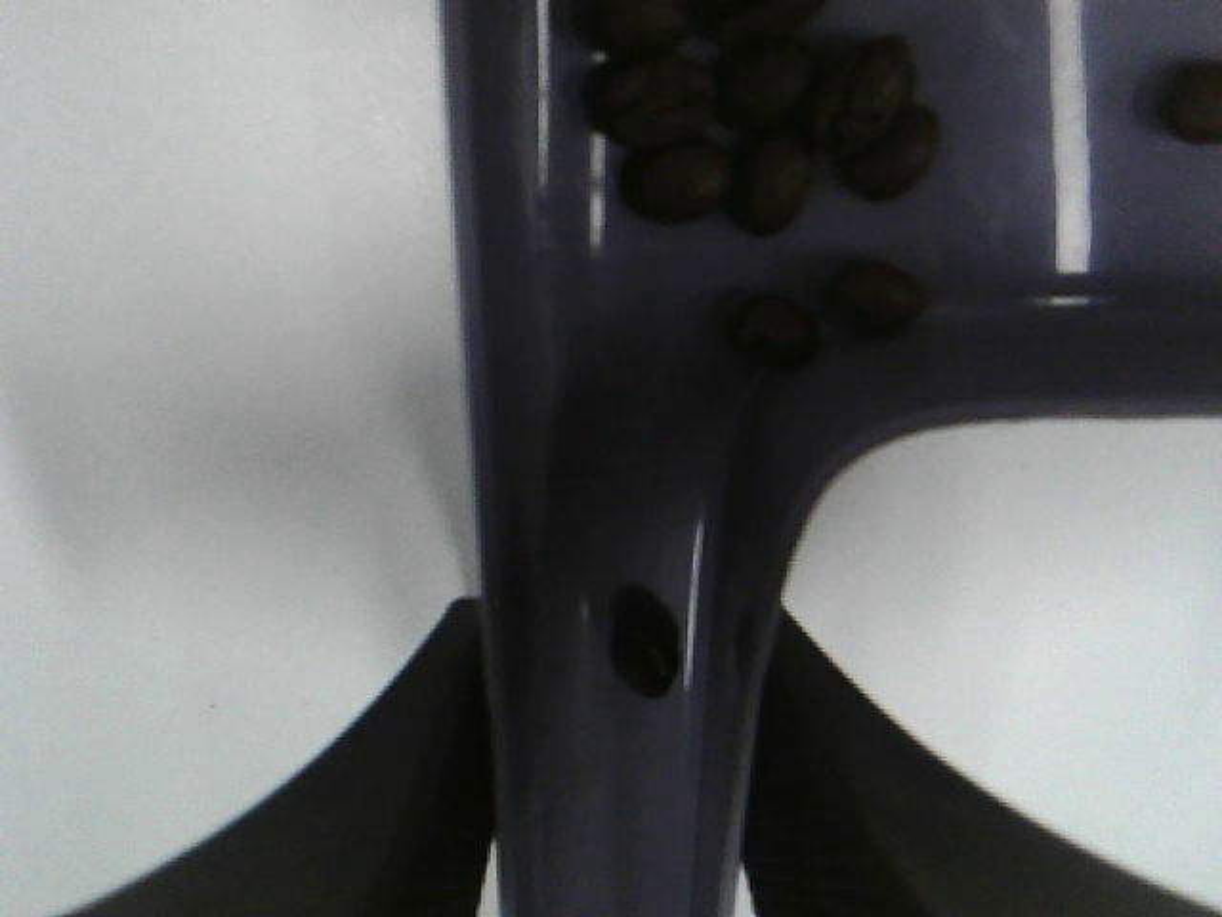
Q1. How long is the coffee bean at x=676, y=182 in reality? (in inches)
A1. 0.5 in

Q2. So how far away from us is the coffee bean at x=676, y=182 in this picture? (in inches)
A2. 4.4 in

